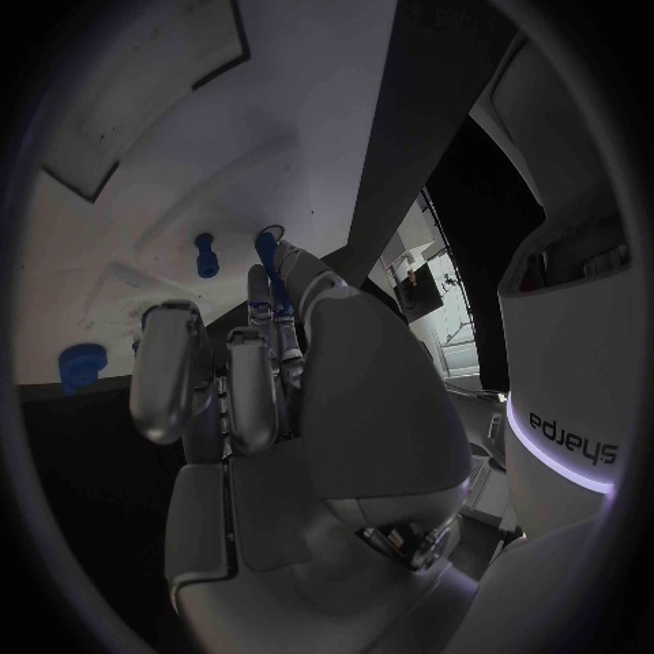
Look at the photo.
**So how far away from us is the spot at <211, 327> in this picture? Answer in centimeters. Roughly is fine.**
The camera is 25 cm from the spot at <211, 327>.

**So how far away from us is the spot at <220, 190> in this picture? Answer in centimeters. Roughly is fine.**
The camera is 8 cm from the spot at <220, 190>.

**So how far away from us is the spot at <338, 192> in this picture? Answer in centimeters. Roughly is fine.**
The camera is 14 cm from the spot at <338, 192>.

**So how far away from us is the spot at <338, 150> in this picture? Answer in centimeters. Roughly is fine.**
The camera is 10 cm from the spot at <338, 150>.

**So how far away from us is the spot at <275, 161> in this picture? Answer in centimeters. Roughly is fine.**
The camera is 8 cm from the spot at <275, 161>.

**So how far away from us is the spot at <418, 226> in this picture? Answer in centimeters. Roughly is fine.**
The camera is 150 cm from the spot at <418, 226>.

